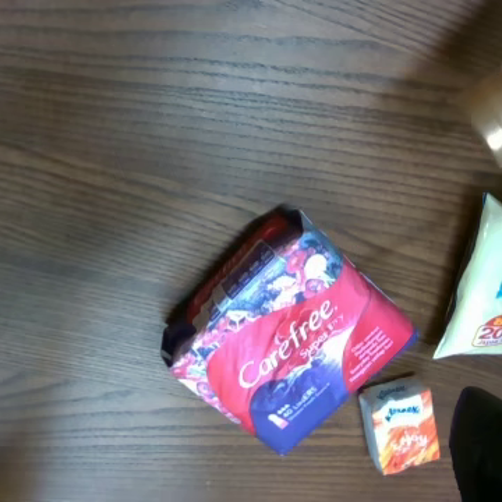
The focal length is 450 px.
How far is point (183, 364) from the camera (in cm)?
28.0
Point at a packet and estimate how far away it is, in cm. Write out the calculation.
Position in the image: (285, 332)
Edges: (212, 406), (351, 265)
Size in pixels = sqrt((351 - 212)**2 + (406 - 265)**2) = 198 px
True size ~ 12.6 cm
Distance = focal length * true size / size in pixels = 450 * 12.6 / 198 = 28.6 cm
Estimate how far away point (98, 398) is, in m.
0.35
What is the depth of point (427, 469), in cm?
42.0
